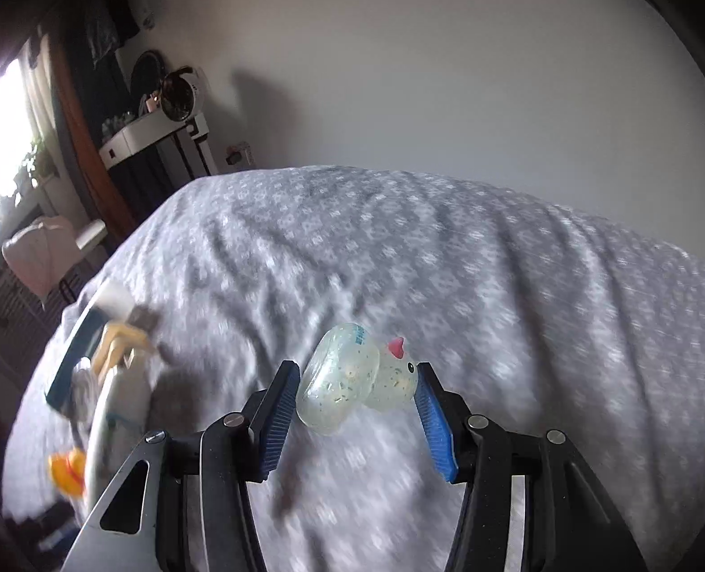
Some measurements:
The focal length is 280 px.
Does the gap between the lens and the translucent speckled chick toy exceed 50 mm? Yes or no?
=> yes
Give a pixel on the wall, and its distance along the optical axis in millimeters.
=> column 442, row 82, 607 mm
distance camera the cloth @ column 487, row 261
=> I'd say 189 mm.
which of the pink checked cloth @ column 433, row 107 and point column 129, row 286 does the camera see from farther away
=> This image doesn't seem to have a pink checked cloth in it.
